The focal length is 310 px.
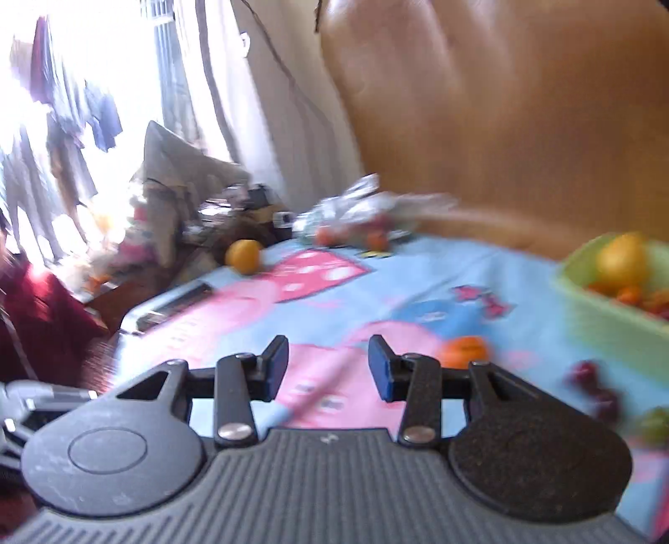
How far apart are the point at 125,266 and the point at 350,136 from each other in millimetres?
710

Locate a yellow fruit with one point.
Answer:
(623,260)

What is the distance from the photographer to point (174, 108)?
1684mm

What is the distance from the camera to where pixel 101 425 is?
48mm

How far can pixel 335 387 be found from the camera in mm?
241

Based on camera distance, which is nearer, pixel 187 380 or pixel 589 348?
pixel 187 380

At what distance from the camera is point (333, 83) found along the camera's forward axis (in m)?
0.638

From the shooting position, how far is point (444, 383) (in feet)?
0.279

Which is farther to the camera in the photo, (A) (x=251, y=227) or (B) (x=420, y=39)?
(A) (x=251, y=227)

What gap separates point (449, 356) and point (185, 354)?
0.308m

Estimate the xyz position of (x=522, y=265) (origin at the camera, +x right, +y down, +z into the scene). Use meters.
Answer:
(0.237, -0.006, 0.328)

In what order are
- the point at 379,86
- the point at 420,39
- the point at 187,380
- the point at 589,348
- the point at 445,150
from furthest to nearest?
1. the point at 379,86
2. the point at 445,150
3. the point at 420,39
4. the point at 589,348
5. the point at 187,380

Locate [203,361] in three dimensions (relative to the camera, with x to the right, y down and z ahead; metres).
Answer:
(-0.144, 0.105, 0.328)

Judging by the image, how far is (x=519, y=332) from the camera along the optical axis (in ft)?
0.754

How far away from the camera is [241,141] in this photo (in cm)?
100.2

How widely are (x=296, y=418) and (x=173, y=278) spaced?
0.666m

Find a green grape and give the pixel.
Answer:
(654, 425)

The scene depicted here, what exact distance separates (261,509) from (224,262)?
0.791m

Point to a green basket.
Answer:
(602, 322)

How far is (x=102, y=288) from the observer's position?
71.5 centimetres
